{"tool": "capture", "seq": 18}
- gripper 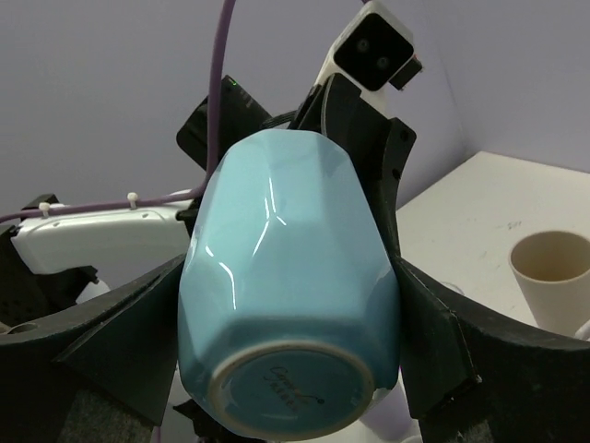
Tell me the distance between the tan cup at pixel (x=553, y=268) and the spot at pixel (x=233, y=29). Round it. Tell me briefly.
64 cm
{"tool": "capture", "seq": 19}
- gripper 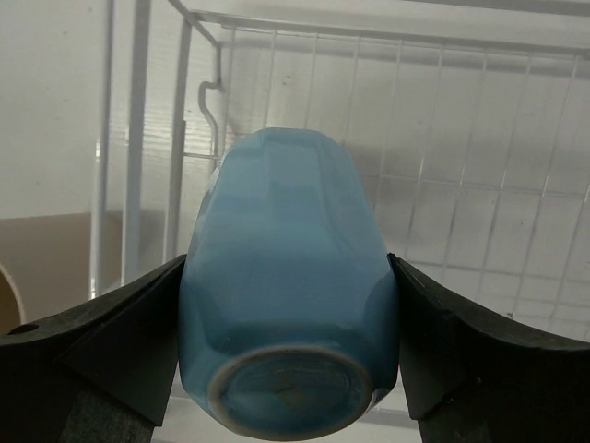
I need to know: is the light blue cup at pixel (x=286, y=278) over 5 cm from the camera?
yes
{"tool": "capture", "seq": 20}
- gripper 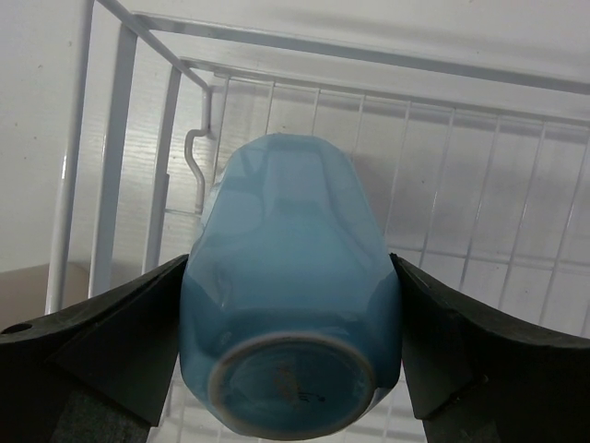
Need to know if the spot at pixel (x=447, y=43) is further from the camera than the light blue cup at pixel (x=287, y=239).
yes
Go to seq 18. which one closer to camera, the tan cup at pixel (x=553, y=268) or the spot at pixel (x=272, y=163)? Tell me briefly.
Should be the spot at pixel (x=272, y=163).
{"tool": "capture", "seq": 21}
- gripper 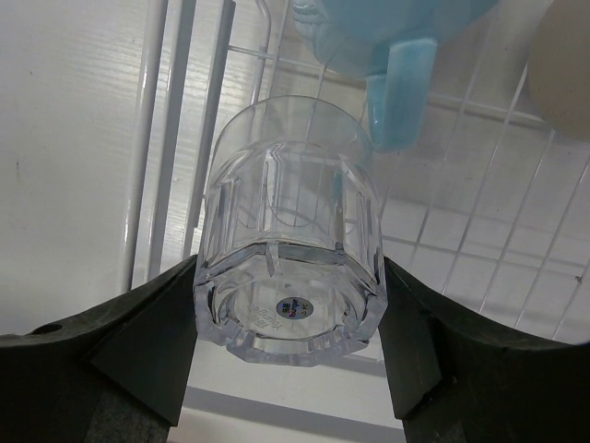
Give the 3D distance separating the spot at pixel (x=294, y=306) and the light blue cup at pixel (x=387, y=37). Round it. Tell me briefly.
approx 8 cm
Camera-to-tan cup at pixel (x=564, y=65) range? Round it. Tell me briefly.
17 cm, roughly.
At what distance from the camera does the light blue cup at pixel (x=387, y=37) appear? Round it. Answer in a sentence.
I'd say 11 cm.
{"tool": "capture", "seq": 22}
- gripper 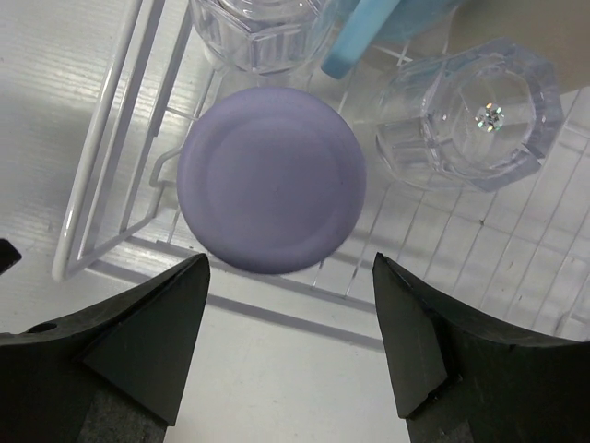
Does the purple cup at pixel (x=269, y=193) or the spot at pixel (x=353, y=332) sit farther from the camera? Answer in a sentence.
The spot at pixel (x=353, y=332) is deeper.
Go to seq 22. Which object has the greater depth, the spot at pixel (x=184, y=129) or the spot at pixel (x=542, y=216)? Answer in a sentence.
The spot at pixel (x=542, y=216) sits farther back.
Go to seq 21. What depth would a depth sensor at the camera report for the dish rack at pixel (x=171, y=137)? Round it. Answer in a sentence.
Its depth is about 25 cm.
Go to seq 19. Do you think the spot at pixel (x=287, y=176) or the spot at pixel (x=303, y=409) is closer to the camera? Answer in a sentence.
That would be the spot at pixel (x=303, y=409).
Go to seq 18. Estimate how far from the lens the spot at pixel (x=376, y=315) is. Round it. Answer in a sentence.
The camera is 10 cm from the spot at pixel (x=376, y=315).
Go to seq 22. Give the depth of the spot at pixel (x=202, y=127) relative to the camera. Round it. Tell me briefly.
11 cm.
